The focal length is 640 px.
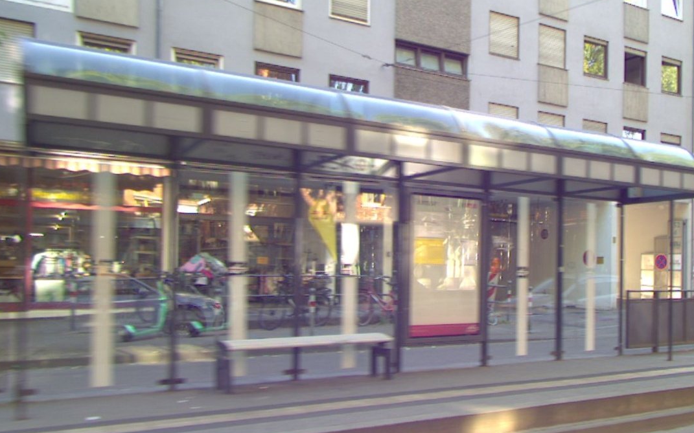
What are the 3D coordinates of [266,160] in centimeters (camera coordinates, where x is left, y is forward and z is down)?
(86, 704, -57)

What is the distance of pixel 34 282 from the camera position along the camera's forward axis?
14553mm

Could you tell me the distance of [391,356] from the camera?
7.49 metres

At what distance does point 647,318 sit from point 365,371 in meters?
5.11

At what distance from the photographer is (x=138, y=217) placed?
20.0 meters

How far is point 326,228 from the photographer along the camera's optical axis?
16829mm

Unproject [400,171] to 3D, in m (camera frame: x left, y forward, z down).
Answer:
(-0.66, 7.70, -0.52)

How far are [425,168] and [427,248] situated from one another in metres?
0.95

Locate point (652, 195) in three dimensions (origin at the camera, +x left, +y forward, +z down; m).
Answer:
(-4.39, 8.85, -0.30)

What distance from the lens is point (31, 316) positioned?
13.4 meters

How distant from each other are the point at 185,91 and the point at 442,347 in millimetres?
7006

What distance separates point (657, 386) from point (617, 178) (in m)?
2.54

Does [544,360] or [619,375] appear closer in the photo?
[619,375]

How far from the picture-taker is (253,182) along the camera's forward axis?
17.9 meters

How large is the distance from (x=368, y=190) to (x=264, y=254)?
349 centimetres

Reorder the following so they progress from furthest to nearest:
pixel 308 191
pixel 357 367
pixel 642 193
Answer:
pixel 308 191 > pixel 642 193 > pixel 357 367

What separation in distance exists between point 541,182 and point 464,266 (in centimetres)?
178

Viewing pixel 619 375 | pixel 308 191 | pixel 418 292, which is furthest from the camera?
pixel 308 191

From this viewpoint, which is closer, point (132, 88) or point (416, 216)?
point (132, 88)

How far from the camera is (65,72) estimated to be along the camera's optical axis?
4932 mm

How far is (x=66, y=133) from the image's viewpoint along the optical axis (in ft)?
20.5

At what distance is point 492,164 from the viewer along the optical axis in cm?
665

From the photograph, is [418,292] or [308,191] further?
[308,191]
